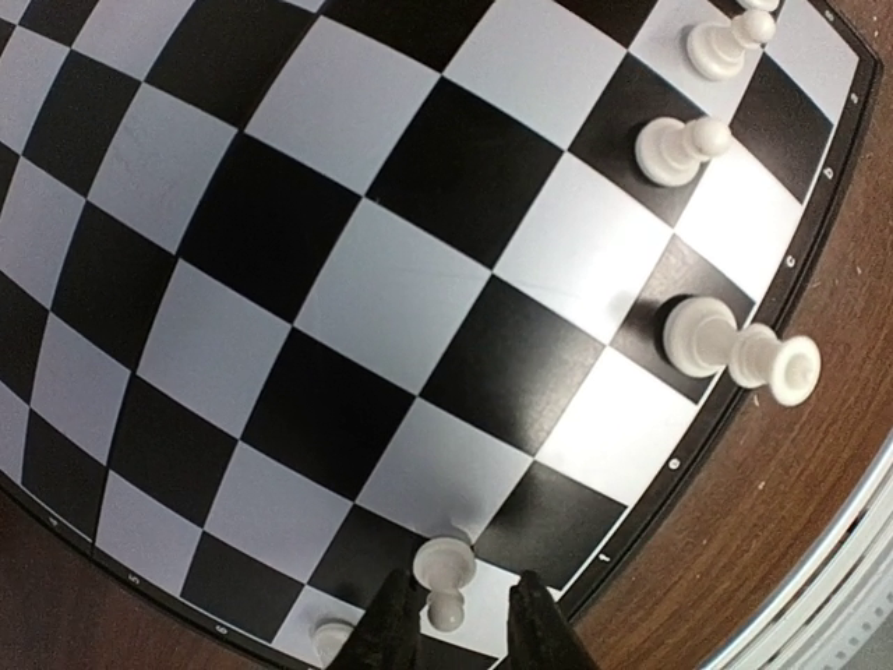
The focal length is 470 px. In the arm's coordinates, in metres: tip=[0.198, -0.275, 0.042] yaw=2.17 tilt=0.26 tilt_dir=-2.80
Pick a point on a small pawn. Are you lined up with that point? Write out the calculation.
Small pawn: at (717, 48)
Where the gripper would land: (462, 580)
Gap right in the image ≈ 0.061 m
Gap up in the image ≈ 0.124 m
Image right, in the arm's axes = (cos(yaw), sin(yaw)) = (cos(2.17), sin(2.17)) = (-0.564, 0.826)
Image up, in the arm's axes = (-sin(yaw), cos(yaw)) = (-0.826, -0.564)
Move = gap right × image right + gap up × image up = 0.061 × (-0.564, 0.826) + 0.124 × (-0.826, -0.564) = (-0.137, -0.020) m
Target = tip + move = (0.198, -0.275) + (-0.137, -0.020) = (0.061, -0.295) m
Distance to move = √((-0.137)² + (-0.020)²) = 0.138 m
Lined up (within 0.02 m)? 0.138 ≥ 0.02, so no
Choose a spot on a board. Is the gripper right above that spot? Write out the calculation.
Board: at (345, 265)
Where the gripper would land: (462, 580)
Gap right in the image ≈ -0.024 m
Gap up in the image ≈ 0.069 m
Image right, in the arm's axes = (cos(yaw), sin(yaw)) = (cos(2.17), sin(2.17)) = (-0.564, 0.826)
Image up, in the arm's axes = (-sin(yaw), cos(yaw)) = (-0.826, -0.564)
Move = gap right × image right + gap up × image up = -0.024 × (-0.564, 0.826) + 0.069 × (-0.826, -0.564) = (-0.043, -0.059) m
Target = tip + move = (0.198, -0.275) + (-0.043, -0.059) = (0.155, -0.334) m
Distance to move = √((-0.043)² + (-0.059)²) = 0.073 m
Lined up (within 0.02 m)? 0.073 ≥ 0.02, so no
